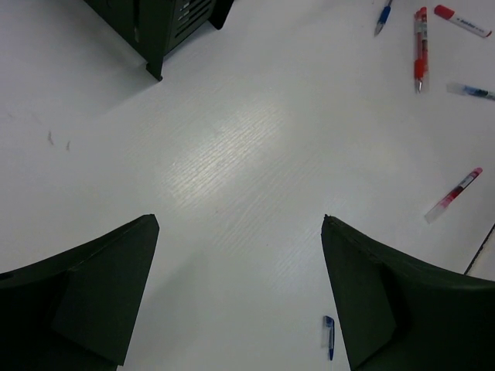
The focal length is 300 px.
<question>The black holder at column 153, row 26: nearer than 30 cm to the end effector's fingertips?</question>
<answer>yes</answer>
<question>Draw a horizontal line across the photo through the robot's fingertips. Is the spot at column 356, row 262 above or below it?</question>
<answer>below</answer>
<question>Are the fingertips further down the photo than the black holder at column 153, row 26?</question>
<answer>yes</answer>
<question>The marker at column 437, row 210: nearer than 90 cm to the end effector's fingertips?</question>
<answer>yes</answer>
